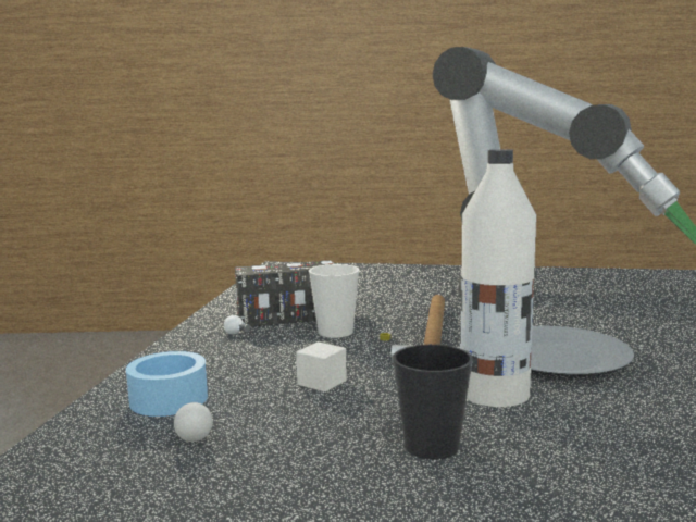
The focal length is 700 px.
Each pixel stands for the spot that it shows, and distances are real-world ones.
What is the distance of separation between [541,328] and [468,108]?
431mm

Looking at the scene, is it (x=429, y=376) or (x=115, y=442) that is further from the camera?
(x=115, y=442)

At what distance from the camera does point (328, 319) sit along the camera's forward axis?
1.127 metres

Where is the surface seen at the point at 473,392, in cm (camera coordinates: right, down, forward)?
(15.7, 16.4, 87.4)

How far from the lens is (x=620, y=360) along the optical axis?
0.969m

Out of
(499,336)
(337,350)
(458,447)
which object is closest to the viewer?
(458,447)

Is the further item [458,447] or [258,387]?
[258,387]

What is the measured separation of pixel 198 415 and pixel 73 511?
16.2 cm

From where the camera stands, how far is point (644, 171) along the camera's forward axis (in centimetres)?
121.0

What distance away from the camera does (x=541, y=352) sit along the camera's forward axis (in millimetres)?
1033

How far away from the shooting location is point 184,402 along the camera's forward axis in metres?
0.866

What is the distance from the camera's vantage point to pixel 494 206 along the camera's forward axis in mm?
820

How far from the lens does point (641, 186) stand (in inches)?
46.07

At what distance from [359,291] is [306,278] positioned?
22.8 centimetres

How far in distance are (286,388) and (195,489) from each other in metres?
0.259

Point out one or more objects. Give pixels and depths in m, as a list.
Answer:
- cup [432,397]: 0.713 m
- bulb [235,325]: 1.147 m
- bottle [498,285]: 0.830 m

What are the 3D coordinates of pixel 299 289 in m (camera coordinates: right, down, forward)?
(-0.084, 0.050, 1.207)

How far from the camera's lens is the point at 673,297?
1.320m
